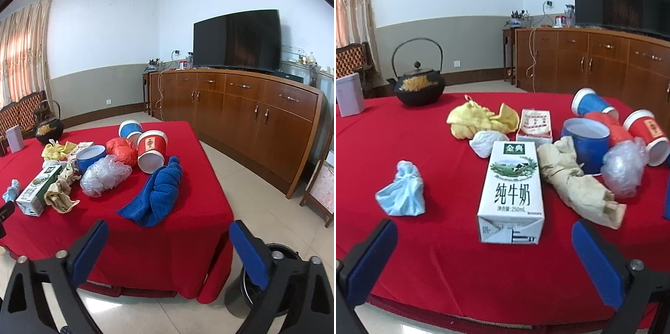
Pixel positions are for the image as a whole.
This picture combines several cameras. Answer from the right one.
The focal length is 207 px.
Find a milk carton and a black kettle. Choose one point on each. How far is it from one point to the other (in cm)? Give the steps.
Milk carton: at (510, 191), depth ≈ 18.2 cm
Black kettle: at (419, 86), depth ≈ 49.4 cm
Offset across the image ≈ 29.0 cm
Depth offset = 49.4 - 18.2 = 31.2 cm
Distance = √(offset across the image² + depth offset²) = √(29.0² + 31.2²) = 42.6 cm
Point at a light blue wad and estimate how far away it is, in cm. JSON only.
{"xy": [402, 191], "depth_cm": 20.4}
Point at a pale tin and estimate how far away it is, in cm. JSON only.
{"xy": [348, 95], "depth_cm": 51.3}
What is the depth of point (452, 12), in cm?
216.3
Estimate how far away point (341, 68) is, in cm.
189.4
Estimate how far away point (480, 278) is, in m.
0.22
